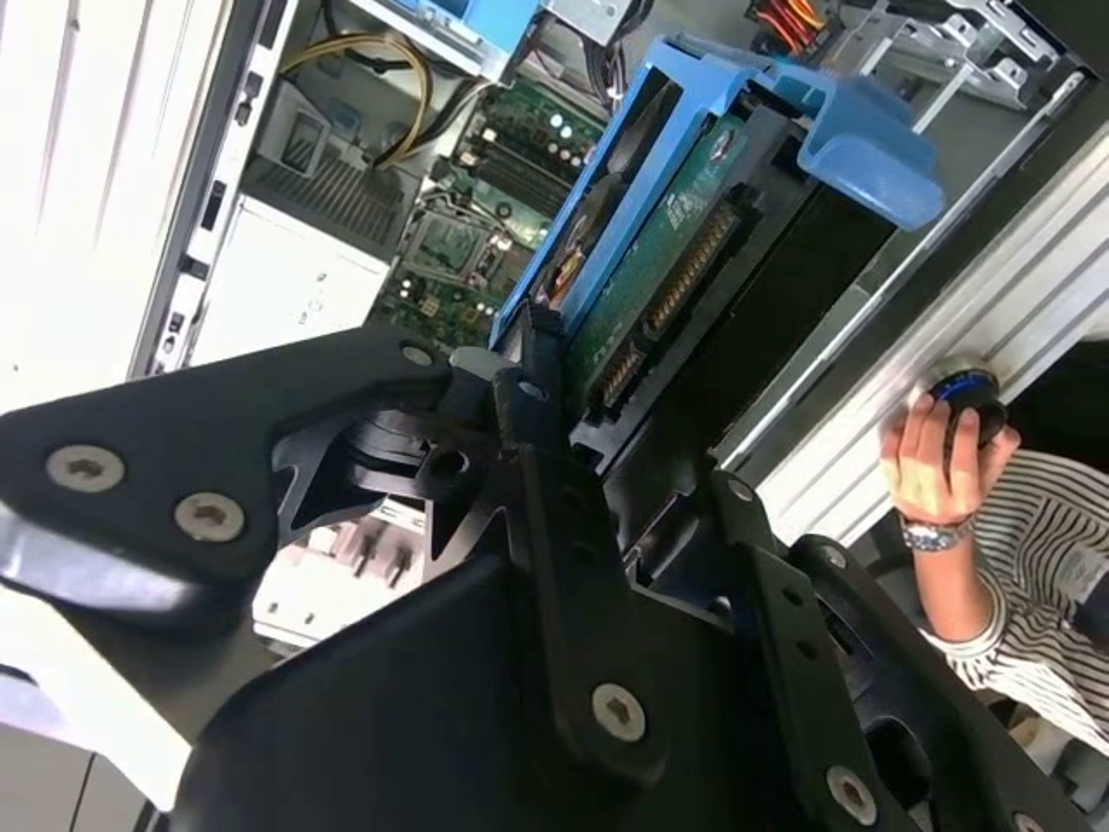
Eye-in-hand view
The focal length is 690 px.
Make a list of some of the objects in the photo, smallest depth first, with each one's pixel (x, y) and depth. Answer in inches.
1. green circuit board: [678, 238], 4.8 in
2. green circuit board: [525, 117], 17.7 in
3. green circuit board: [531, 227], 19.4 in
4. green circuit board: [451, 316], 20.9 in
5. silver wristwatch: [919, 536], 26.3 in

